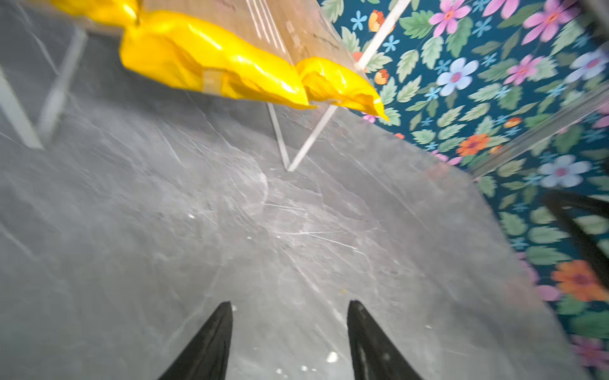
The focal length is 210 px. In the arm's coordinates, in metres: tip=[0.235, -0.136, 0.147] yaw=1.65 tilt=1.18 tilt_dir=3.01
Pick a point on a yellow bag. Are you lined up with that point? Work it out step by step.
Yellow bag: pixel (195, 52)
Going straight down, the gripper lands at: (219, 344)
Error right in the image ≈ -0.069 m
Error up in the image ≈ 0.093 m
Image right, in the arm's axes = (cos(yaw), sin(yaw)) = (cos(1.65), sin(1.65)) = (-0.079, 0.997)
Image up, in the arm's axes = (-sin(yaw), cos(yaw)) = (-0.997, -0.079)
Move = error right · image right + error up · image up = -0.069 · (-0.079, 0.997) + 0.093 · (-0.997, -0.079) = (-0.087, -0.076) m
Target = tip + move = (0.235, -0.136) + (-0.087, -0.076) = (0.148, -0.212) m
Length of the move = √((-0.087)² + (-0.076)²) = 0.116 m
Lined up (within 0.02 m)? 0.116 ≥ 0.02, so no
